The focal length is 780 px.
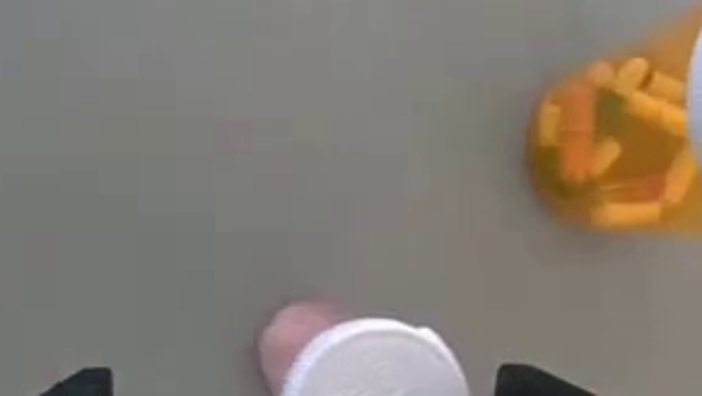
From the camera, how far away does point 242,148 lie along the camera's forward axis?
0.518ft

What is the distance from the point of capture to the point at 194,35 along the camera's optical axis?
158mm

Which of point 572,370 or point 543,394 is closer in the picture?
point 543,394

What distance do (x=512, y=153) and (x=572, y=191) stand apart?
14mm

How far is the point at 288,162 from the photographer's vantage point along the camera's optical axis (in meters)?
0.16

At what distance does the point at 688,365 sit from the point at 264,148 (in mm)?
96

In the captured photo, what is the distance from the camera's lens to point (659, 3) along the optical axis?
17.0 centimetres

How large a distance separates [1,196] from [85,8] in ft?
0.13

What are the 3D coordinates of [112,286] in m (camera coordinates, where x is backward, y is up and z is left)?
(-0.153, -0.017, 0.047)

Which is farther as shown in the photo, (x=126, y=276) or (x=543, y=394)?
(x=126, y=276)

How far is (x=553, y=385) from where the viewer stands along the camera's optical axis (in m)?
0.10

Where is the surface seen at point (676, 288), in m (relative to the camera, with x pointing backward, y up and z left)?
(-0.168, -0.019, -0.065)

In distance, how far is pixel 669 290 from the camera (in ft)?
0.55

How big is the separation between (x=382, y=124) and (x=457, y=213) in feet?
0.07

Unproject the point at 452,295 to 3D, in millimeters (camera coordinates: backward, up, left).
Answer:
(-162, -20, -20)

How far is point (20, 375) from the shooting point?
0.492 ft

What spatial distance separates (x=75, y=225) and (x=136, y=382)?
33mm

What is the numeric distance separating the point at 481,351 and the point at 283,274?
42mm

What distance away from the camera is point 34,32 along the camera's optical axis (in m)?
0.15

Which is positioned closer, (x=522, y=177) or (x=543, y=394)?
(x=543, y=394)

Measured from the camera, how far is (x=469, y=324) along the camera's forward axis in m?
0.16
